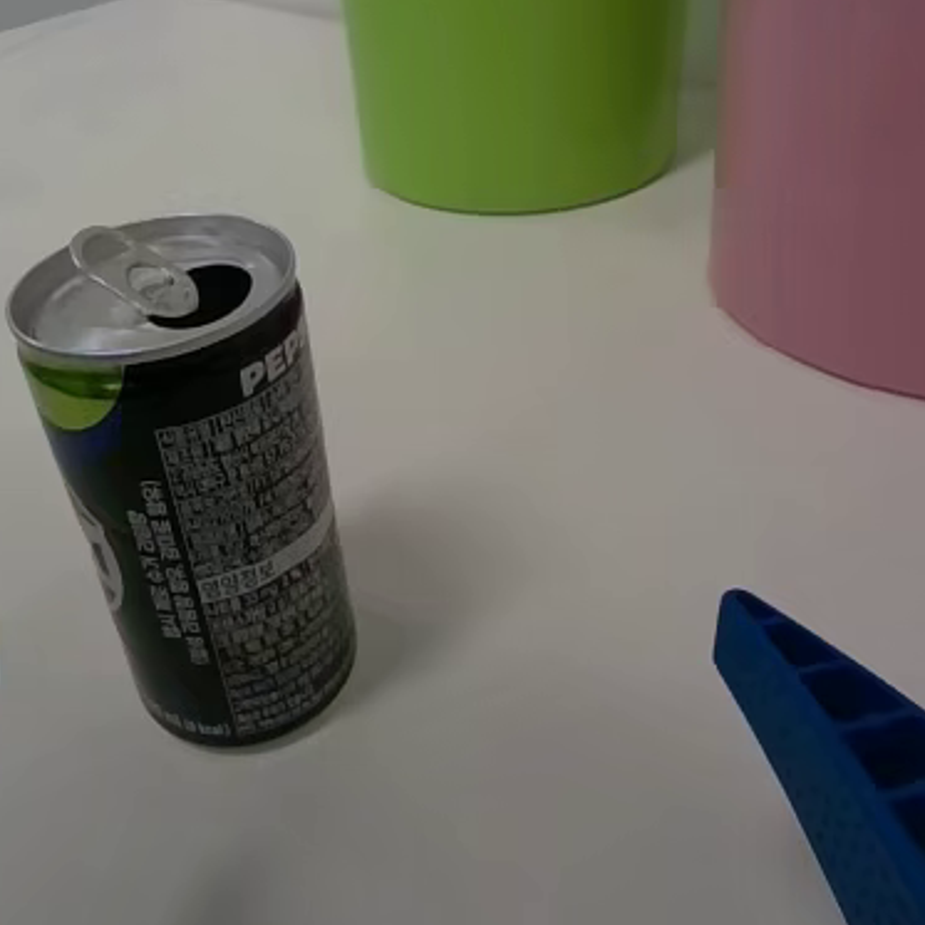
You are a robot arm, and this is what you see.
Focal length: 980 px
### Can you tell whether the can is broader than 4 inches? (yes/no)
No.

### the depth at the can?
7 inches, roughly.

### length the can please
around 4 inches

